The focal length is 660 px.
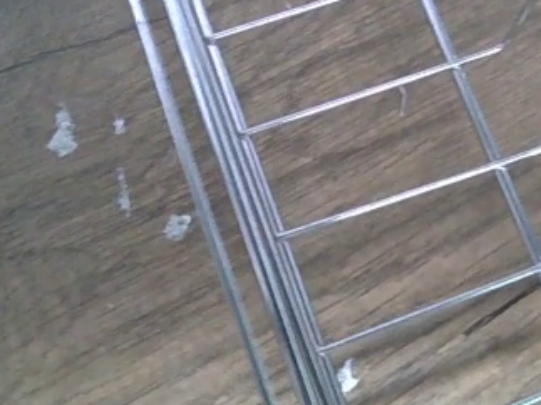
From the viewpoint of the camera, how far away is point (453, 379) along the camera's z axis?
0.192m

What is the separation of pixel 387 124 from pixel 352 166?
1.8cm

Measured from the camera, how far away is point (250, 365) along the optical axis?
0.623 ft

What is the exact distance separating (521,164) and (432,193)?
0.031 metres

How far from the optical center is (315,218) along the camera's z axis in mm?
200

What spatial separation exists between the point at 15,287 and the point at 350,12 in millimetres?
134

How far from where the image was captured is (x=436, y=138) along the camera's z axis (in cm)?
20.7

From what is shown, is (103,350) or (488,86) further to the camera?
(488,86)

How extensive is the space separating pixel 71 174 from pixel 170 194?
1.19 inches

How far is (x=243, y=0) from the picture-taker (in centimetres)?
21.3

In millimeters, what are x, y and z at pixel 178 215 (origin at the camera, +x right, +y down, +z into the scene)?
(-27, 4, 197)

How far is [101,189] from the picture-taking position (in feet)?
0.649

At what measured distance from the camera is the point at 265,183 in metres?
0.201

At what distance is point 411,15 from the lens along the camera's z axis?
21.5 centimetres

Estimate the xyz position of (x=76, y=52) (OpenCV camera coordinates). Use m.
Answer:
(-0.061, -0.047, 0.206)

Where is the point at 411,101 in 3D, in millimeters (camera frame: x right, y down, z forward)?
(45, -33, 209)

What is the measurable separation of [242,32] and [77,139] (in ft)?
0.202

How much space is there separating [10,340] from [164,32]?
104 millimetres

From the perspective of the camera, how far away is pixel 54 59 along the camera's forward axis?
0.205 meters

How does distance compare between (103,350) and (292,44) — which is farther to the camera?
(292,44)

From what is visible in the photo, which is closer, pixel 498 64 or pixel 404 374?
pixel 404 374
